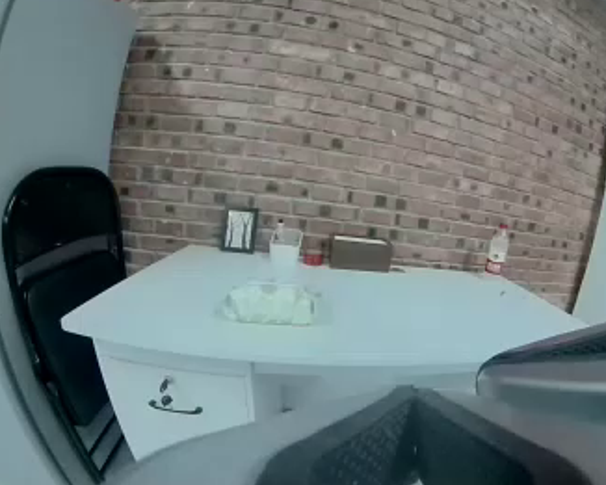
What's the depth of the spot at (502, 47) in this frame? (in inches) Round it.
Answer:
32 in
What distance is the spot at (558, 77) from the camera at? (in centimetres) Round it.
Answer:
80 cm
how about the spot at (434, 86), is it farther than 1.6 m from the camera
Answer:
No
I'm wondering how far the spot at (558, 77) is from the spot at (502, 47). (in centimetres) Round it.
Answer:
33 cm
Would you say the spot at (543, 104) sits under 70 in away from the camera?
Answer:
Yes
